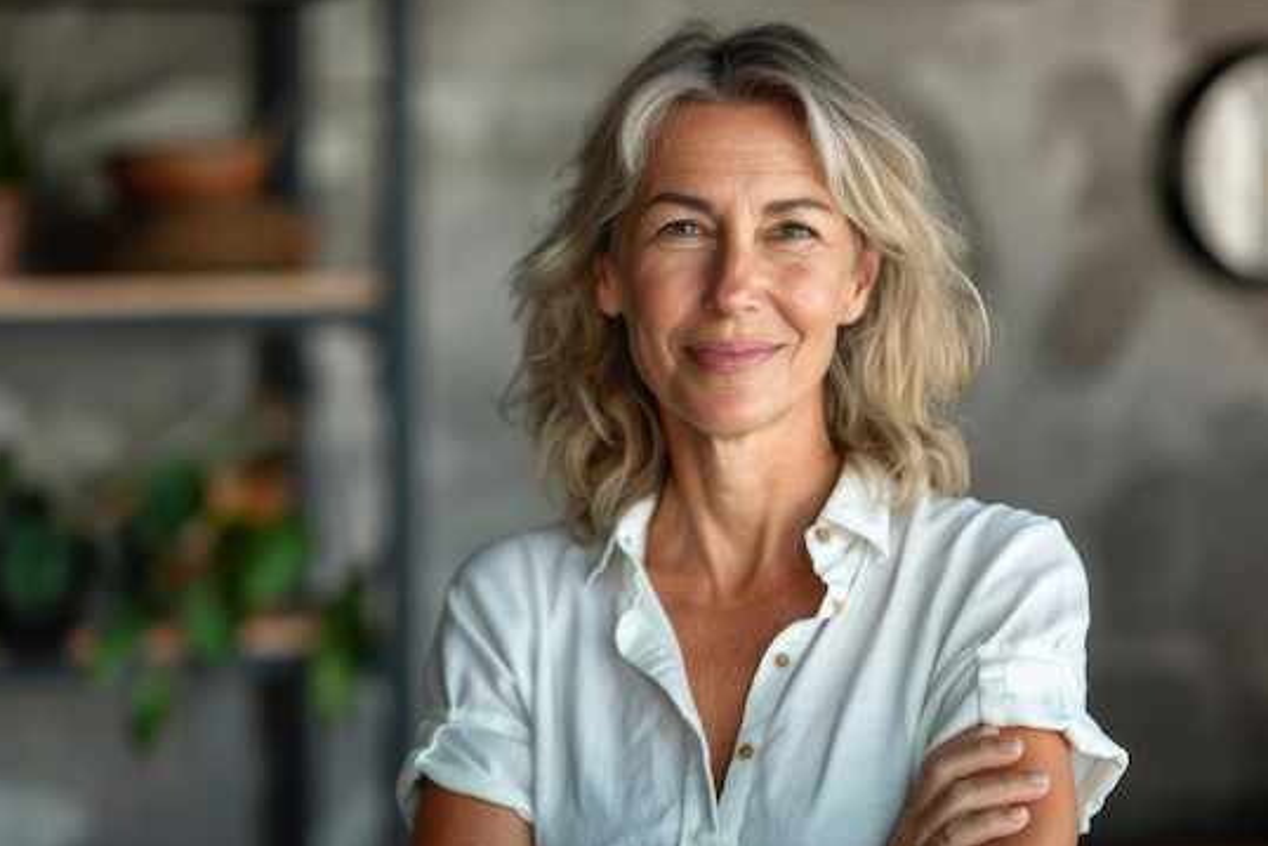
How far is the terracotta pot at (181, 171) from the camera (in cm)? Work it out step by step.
Endpoints: (113, 174), (274, 156)
Physical size ~ 25.5 cm
Size in pixels = sqrt((274 - 113)**2 + (174 - 156)**2) = 162 px
Focal length ~ 2480 px
Distance = focal length * physical size / size in pixels = 2480 * 25.5 / 162 = 390.4 cm
